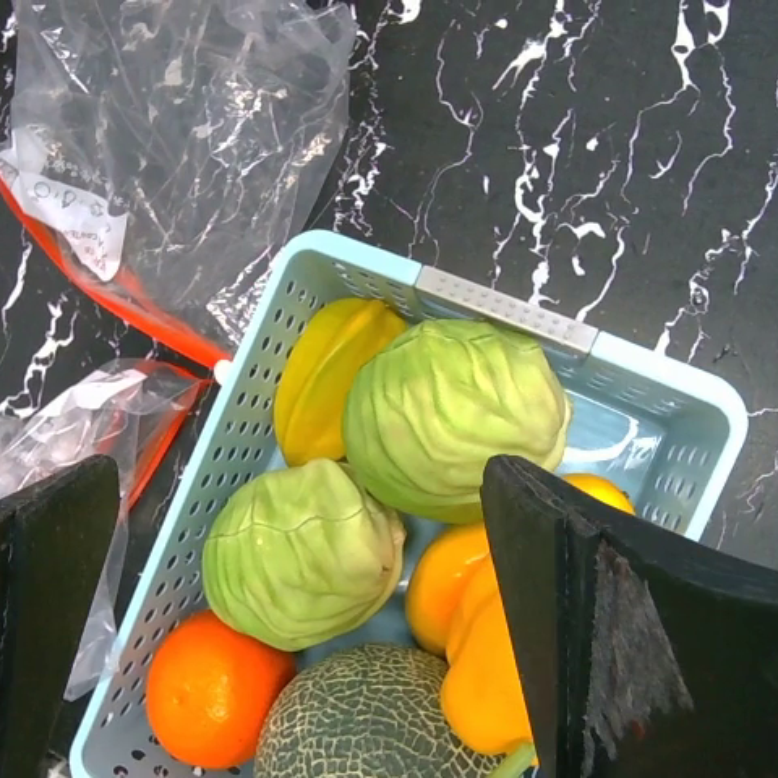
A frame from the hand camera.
the light-blue basket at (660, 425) L-R distance from jaws (metres; use signs: + is left):
-0.174
the melon side relative to gripper (left/right):
right
the light-blue basket depth value (metres):
0.320
the melon camera distance (metres):
0.260
